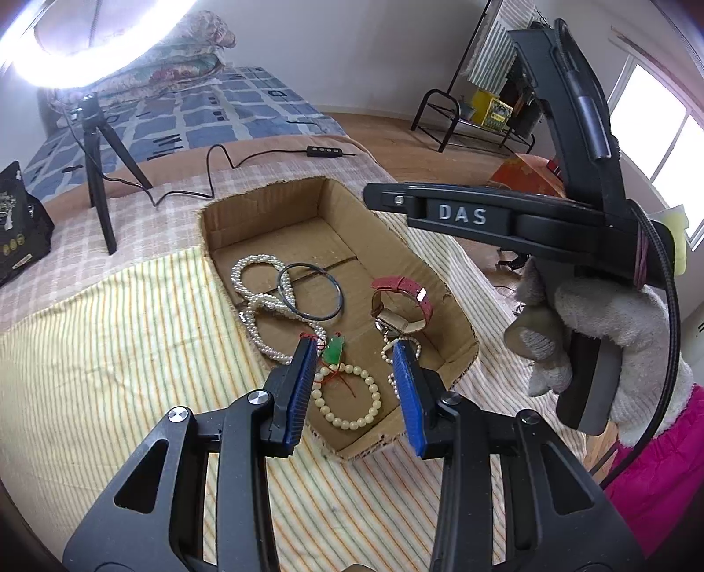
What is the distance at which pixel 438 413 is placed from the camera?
2.88 inches

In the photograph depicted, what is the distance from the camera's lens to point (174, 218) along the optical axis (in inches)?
11.58

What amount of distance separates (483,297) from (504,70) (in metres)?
2.046

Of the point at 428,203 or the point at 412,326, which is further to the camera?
the point at 412,326

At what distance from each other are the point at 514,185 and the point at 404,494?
5.273 ft

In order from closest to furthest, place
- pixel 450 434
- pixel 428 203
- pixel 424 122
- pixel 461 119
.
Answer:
pixel 450 434, pixel 428 203, pixel 461 119, pixel 424 122

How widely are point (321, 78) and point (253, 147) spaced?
4.325 ft

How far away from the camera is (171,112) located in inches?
20.93

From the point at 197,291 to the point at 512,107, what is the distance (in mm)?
2545

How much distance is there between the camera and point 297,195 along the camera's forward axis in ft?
1.002

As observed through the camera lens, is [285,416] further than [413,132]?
No

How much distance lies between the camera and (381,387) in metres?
0.231

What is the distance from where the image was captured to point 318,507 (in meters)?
0.157

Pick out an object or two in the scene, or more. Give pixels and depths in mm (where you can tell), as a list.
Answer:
- small green pendant (333,350): 236 mm
- thin dark bangle (310,291)
- cream bead bracelet (350,398)
- striped yellow cloth (110,352)
- long white pearl necklace (260,291)
- pink-strapped wristwatch (403,304)

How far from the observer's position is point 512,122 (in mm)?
1761

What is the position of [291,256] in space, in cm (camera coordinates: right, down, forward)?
(-6.9, -2.4, 29.6)

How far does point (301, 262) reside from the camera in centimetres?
29.4

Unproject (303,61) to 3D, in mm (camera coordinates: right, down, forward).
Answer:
(-286, -1246, 1175)
